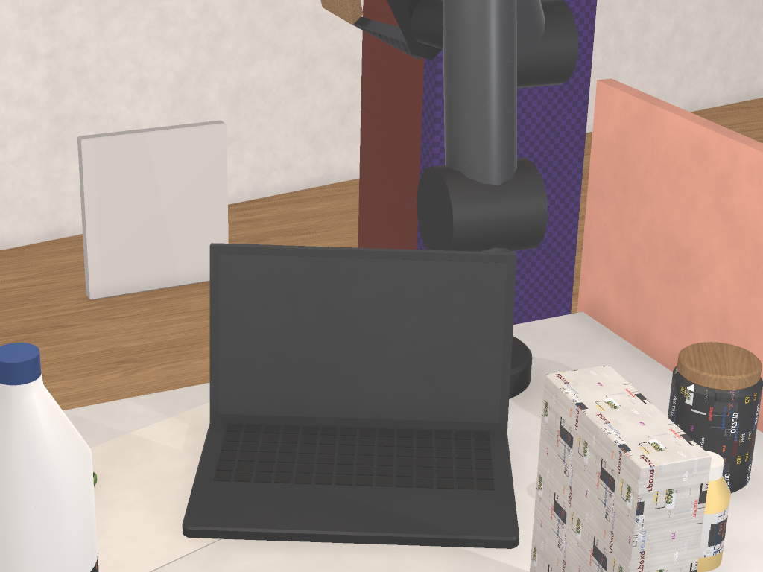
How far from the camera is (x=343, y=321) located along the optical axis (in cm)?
146.0

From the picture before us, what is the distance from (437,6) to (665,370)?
49.9 centimetres

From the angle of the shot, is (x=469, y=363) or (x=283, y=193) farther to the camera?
(x=283, y=193)

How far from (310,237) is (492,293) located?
300.1cm

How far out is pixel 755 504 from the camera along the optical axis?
139.2 centimetres

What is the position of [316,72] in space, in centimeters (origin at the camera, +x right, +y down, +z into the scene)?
(-20.8, -68.1, 470.5)

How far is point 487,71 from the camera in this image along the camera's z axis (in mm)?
1470

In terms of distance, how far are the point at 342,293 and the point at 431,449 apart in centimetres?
17.6

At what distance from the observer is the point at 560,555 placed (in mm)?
1162

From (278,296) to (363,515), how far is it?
24.7cm

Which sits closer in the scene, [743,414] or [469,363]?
[743,414]

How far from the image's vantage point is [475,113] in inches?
58.32

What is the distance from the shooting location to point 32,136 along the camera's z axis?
4212mm

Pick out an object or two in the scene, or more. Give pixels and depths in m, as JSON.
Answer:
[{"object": "laptop", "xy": [358, 398], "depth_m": 1.479}]

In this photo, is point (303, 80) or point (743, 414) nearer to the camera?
point (743, 414)

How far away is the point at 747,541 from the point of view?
1.332 metres

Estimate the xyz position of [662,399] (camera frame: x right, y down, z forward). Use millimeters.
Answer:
(303, 122, 1587)

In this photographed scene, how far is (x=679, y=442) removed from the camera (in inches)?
41.59
